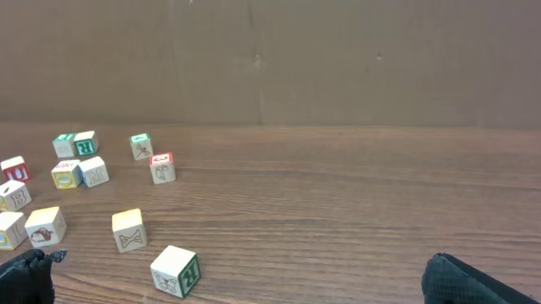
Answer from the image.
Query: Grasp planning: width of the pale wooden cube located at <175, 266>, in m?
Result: 0.04 metres
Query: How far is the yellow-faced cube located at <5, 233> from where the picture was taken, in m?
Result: 0.40 metres
